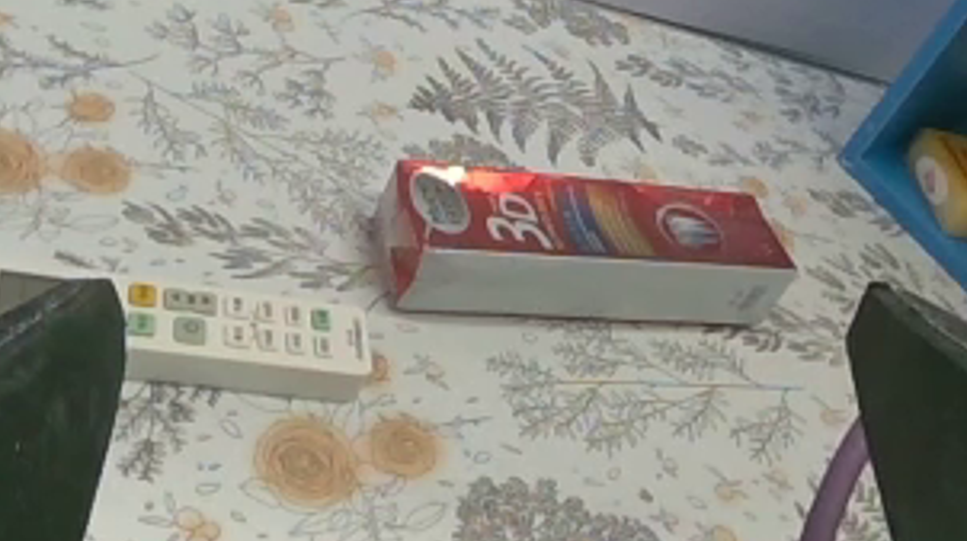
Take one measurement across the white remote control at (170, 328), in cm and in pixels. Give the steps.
True size ≈ 3.6 cm
Edge pixels: (163, 380), (176, 285)
Size in the image = √((176 − 163)² + (380 − 285)²) = 96 px
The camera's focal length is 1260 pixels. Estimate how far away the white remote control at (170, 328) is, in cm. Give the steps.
Distance from the camera = focal length × true size / size in the image = 1260 × 3.6 / 96 = 47.2 cm
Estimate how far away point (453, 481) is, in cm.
48.9
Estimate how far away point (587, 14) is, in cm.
78.9
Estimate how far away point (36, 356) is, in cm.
12.4
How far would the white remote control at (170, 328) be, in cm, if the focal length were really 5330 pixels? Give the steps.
Distance from the camera = focal length × true size / size in the image = 5330 × 3.6 / 96 = 199.9 cm
